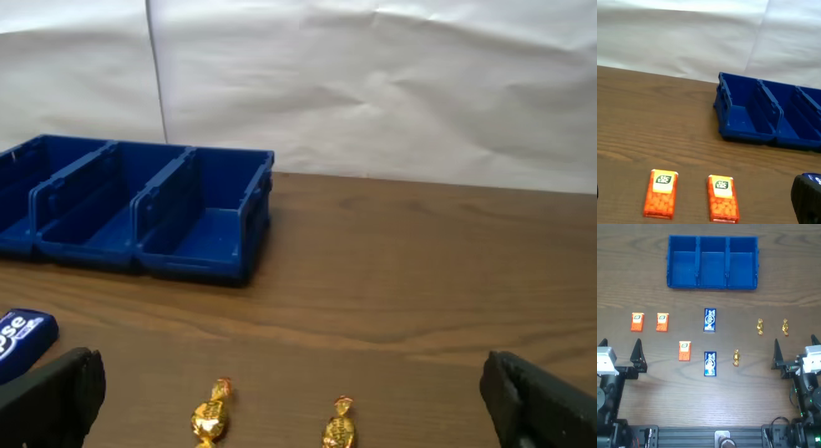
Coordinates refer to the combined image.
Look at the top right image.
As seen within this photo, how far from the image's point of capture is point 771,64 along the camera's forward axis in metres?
0.614

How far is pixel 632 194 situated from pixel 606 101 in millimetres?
244

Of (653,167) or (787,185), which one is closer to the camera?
(653,167)

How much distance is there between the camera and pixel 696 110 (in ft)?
1.554

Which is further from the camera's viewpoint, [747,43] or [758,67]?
[758,67]

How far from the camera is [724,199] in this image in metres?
0.276

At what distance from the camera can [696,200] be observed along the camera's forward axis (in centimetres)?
27.7

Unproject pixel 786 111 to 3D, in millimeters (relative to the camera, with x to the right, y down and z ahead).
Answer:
(195, -2, 531)

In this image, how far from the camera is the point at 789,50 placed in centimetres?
59.8

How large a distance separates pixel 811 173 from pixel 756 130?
0.452ft

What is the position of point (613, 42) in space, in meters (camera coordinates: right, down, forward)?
(-0.263, -0.191, 0.532)

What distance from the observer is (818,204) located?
7.6cm

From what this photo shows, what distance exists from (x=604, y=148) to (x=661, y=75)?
33.0 cm

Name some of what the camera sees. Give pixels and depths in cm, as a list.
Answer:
- tray [794, 115]: 49.3 cm

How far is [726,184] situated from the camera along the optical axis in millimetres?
297

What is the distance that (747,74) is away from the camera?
62.1cm

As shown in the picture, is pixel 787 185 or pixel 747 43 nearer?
pixel 787 185

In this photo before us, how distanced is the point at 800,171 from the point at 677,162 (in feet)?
0.733
